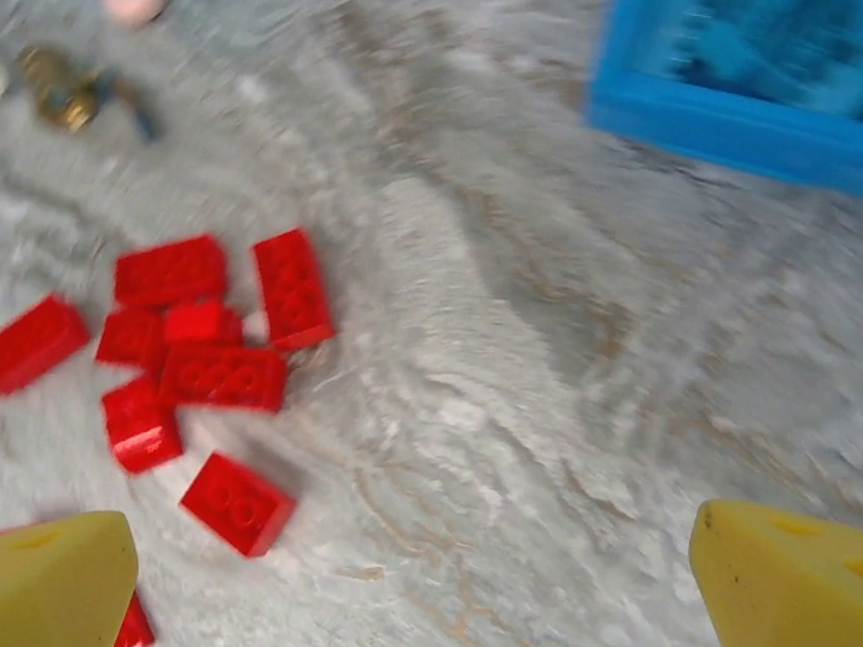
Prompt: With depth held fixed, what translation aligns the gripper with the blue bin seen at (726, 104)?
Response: Correction is 14.8 centimeters to the right and 4.9 centimeters up.

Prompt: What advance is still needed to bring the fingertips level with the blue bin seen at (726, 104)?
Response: Still 20.8 centimeters.

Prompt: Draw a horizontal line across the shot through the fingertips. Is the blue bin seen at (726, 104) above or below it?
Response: The blue bin seen at (726, 104) appears above the fingertips in the shot.

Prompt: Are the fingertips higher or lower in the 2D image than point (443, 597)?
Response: In the 2D image, the fingertips appear higher than point (443, 597).

